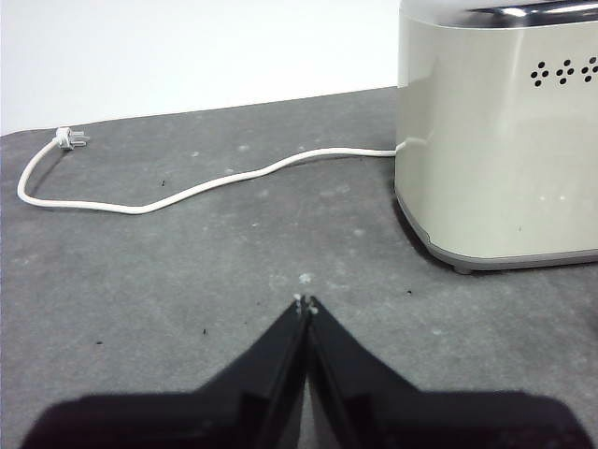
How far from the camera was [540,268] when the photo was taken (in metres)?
0.314

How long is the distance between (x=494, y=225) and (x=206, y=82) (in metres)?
0.577

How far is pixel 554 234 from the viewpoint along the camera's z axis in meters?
0.282

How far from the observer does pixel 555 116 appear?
0.777 feet

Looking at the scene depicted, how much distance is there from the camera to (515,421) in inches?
2.08

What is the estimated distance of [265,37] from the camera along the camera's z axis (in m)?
0.695

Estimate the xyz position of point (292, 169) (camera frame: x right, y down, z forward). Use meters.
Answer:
(-0.016, -0.065, 0.501)

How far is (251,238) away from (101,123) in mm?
489

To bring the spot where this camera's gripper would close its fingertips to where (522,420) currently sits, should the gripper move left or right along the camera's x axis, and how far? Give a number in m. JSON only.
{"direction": "right", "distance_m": 0.027}

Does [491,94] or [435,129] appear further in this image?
[435,129]

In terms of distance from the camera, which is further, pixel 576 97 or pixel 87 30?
pixel 87 30

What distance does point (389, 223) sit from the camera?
1.267ft

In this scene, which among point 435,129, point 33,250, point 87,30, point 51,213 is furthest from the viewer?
point 87,30

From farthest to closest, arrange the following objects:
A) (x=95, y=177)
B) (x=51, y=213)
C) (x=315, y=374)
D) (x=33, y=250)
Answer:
(x=95, y=177) → (x=51, y=213) → (x=33, y=250) → (x=315, y=374)

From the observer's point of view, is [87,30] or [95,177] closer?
[95,177]

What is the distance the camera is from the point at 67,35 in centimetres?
64.7

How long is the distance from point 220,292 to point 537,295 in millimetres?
227

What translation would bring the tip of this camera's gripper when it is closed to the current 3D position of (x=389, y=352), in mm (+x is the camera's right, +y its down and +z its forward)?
(52, 52, 131)

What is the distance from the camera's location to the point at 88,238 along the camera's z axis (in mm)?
412

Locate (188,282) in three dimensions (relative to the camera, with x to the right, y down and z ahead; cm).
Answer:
(-9.4, 4.6, 33.9)

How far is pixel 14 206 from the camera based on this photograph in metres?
0.485

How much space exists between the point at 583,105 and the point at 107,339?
330 mm

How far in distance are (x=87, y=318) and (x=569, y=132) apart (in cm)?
34.2

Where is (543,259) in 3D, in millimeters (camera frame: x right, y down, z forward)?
(164, 24, 294)

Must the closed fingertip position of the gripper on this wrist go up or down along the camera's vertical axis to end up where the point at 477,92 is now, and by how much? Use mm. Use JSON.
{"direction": "up", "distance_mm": 101}

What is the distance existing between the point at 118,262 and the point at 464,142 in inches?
11.65

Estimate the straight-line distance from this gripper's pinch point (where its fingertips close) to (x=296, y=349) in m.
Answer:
0.028
